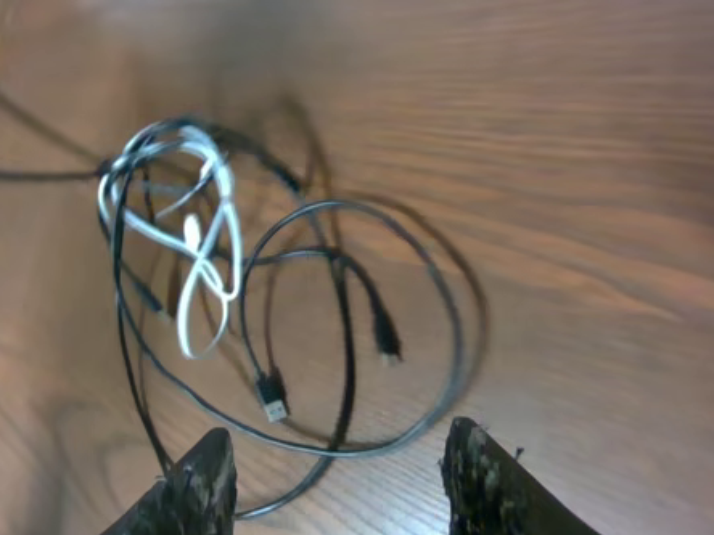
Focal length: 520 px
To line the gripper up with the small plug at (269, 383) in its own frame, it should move 4.1 cm to the left and 14.0 cm down.
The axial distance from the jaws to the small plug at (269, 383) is 23.0 cm.
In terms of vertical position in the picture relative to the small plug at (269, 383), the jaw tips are further down.
